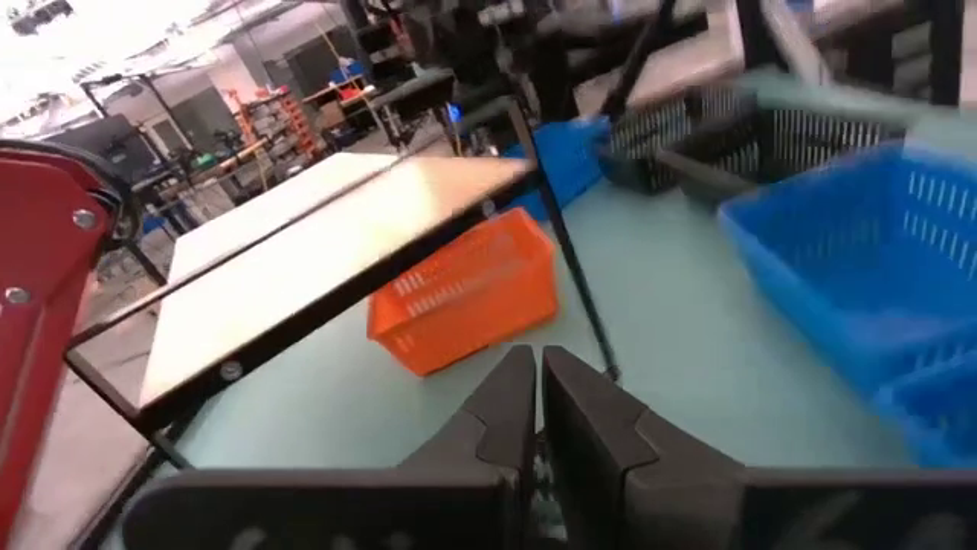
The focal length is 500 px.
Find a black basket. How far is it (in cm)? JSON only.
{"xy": [660, 122], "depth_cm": 52.7}
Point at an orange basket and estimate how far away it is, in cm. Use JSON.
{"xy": [477, 292], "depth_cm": 36.3}
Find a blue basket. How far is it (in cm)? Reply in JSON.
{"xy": [857, 234], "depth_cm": 31.7}
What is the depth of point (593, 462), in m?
0.069
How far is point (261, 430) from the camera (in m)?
0.391
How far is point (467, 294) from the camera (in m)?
0.362
